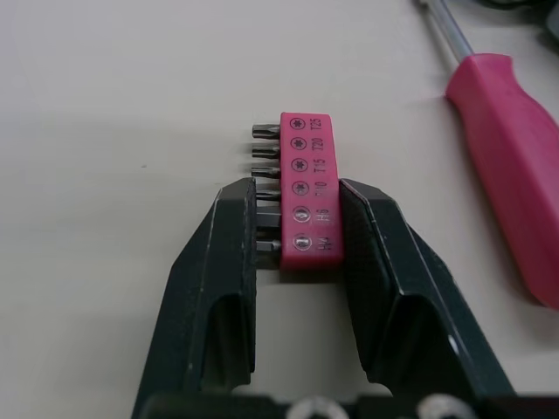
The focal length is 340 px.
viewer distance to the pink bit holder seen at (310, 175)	9.5 cm
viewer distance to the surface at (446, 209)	10.1 cm
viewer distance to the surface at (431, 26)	14.8 cm
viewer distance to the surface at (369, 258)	6.8 cm
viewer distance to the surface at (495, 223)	10.2 cm
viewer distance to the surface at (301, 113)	10.5 cm
